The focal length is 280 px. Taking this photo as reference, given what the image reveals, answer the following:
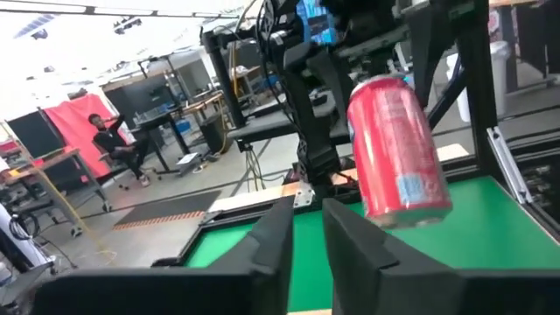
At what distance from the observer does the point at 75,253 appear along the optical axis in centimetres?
311.3

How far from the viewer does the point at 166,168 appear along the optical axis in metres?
4.422

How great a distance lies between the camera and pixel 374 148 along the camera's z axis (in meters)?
0.222

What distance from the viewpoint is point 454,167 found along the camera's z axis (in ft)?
2.114

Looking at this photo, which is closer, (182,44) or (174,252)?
(174,252)

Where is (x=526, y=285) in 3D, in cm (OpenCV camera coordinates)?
(3.0, 1.6, 3.5)

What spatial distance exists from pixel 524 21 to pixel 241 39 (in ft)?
10.471

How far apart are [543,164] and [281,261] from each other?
0.732 meters

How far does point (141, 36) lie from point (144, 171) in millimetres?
2191

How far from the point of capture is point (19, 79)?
13.715 ft

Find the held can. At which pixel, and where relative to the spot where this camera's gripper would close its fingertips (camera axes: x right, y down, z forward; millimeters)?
[398, 150], offset (76, -27, 101)

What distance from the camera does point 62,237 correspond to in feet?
12.099

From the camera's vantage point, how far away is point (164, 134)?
5038 millimetres

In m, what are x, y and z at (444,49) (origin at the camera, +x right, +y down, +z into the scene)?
(0.149, -0.102, 0.258)

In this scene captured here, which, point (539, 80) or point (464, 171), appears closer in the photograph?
point (464, 171)

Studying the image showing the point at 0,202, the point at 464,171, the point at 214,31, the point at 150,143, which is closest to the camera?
the point at 464,171

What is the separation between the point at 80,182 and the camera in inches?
164.89

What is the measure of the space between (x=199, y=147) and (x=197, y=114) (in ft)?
1.892
